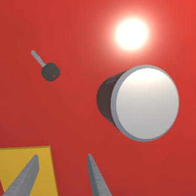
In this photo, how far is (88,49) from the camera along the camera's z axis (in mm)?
248

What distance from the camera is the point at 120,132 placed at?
26.0 cm

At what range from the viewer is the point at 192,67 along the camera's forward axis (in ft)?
0.905

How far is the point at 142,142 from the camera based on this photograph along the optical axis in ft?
0.874

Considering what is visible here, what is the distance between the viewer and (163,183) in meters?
0.277

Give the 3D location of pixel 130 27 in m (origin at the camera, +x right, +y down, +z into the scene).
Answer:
(0.056, -0.117, 0.256)

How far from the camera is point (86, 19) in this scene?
9.68 inches

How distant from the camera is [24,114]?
9.36 inches

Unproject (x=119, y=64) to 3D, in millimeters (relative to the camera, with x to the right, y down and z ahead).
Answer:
(35, -53, 256)

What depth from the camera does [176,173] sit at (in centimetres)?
28.0

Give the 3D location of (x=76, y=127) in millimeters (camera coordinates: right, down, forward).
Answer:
(-33, 47, 250)

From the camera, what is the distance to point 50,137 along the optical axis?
24.5 cm
